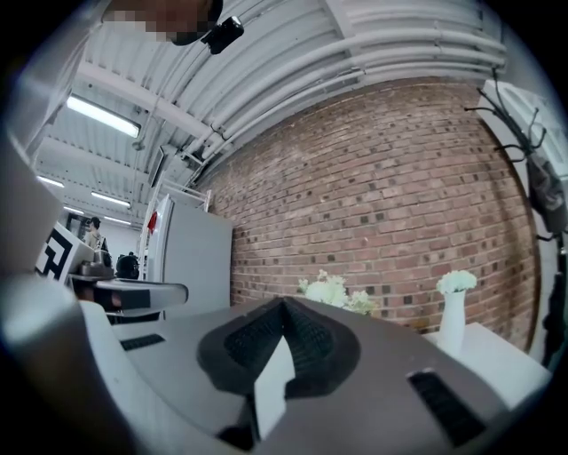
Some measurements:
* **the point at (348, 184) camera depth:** 708 mm
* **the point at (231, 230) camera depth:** 1044 mm
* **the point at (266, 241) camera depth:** 928 mm
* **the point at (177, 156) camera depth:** 1496 mm
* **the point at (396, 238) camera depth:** 525 mm
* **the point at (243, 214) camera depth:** 1128 mm
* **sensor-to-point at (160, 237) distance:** 581 mm
